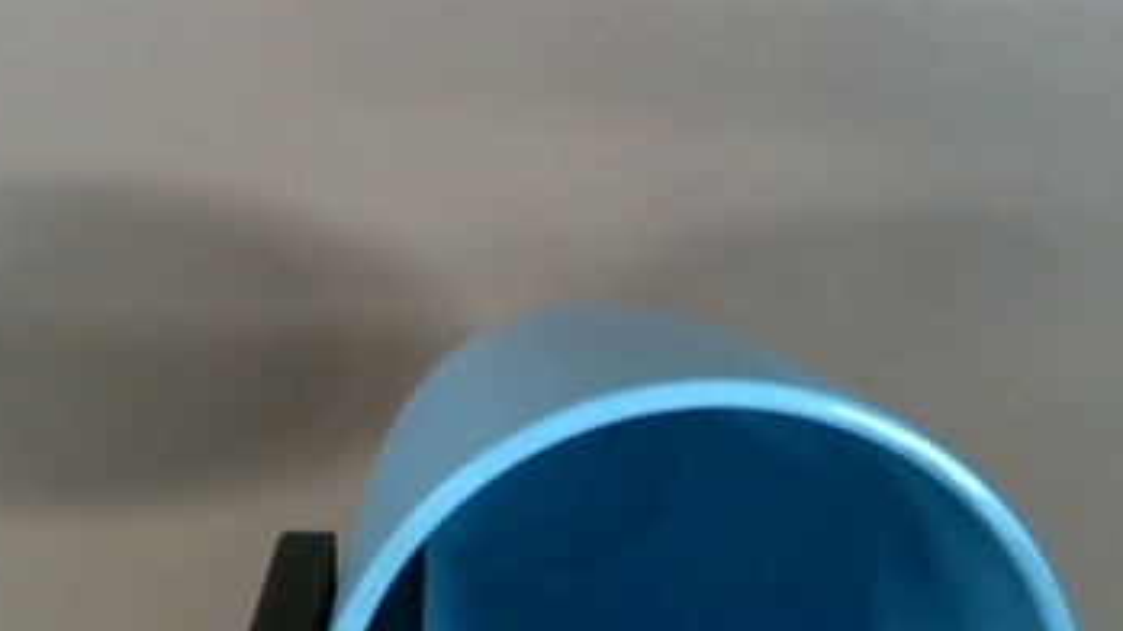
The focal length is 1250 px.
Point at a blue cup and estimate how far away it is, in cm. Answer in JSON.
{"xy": [654, 516], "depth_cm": 23.0}
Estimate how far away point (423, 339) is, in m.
0.289
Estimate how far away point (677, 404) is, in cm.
12.1
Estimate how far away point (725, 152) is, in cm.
28.6
